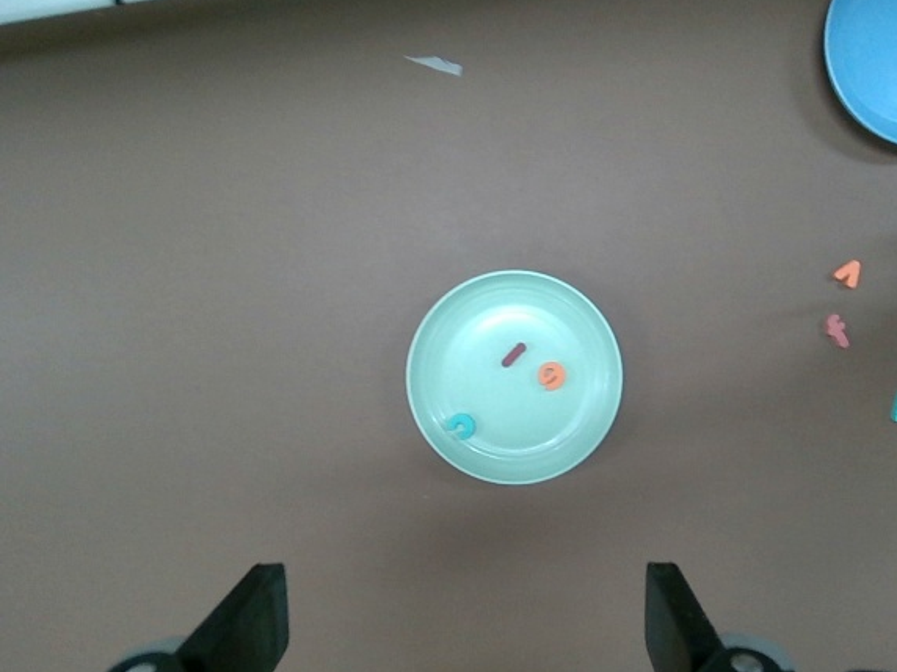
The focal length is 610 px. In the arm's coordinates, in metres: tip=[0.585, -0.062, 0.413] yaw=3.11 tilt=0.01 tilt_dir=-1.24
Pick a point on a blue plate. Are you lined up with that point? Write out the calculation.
Blue plate: pixel (513, 359)
Going straight down, the gripper lands at: (498, 378)
Gap right in the image ~ 0.014 m
Gap up in the image ~ 0.017 m
Image right, in the arm's axes = (cos(yaw), sin(yaw)) = (cos(3.11), sin(3.11)) = (-1.000, 0.032)
Image up, in the arm's axes = (-sin(yaw), cos(yaw)) = (-0.032, -1.000)
Move = gap right * image right + gap up * image up = 0.014 * (-1.000, 0.032) + 0.017 * (-0.032, -1.000) = (-0.015, -0.017) m
Goal = tip + move = (0.585, -0.062) + (-0.015, -0.017) = (0.570, -0.079) m
Length of the move = sqrt((-0.015)**2 + (-0.017)**2) = 0.023 m
Lined up (within 0.02 m)? 0.023 >= 0.02, so no
